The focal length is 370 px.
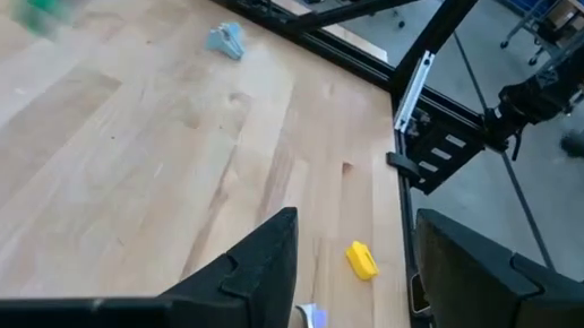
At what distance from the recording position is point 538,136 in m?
3.38

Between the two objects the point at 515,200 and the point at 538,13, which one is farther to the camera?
the point at 538,13

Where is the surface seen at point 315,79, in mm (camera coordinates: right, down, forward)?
(40, -141, 608)

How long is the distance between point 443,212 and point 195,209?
1874mm

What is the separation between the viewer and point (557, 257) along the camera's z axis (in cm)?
215.9

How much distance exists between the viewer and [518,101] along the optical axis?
2.227ft

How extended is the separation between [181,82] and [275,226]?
415 millimetres

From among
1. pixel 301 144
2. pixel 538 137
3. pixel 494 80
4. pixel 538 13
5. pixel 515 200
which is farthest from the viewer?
pixel 538 13

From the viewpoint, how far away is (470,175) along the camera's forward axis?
2.35m

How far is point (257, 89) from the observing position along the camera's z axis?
523mm

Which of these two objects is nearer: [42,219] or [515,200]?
[42,219]

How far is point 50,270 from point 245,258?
0.27 m

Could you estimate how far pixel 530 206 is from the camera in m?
2.44

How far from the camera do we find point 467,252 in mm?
72

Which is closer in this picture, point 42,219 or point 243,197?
point 42,219

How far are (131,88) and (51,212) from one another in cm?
17.4

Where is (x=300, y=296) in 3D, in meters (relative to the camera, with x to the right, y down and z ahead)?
(0.008, 0.123, 0.341)

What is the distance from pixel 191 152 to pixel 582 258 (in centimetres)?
282.7

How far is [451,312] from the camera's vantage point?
0.260 ft

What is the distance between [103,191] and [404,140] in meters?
0.45

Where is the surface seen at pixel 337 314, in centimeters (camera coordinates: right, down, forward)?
(4.4, 14.2, 34.4)

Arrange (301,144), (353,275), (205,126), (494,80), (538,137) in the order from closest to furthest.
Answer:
(353,275) → (205,126) → (301,144) → (538,137) → (494,80)

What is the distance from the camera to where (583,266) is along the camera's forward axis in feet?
7.27
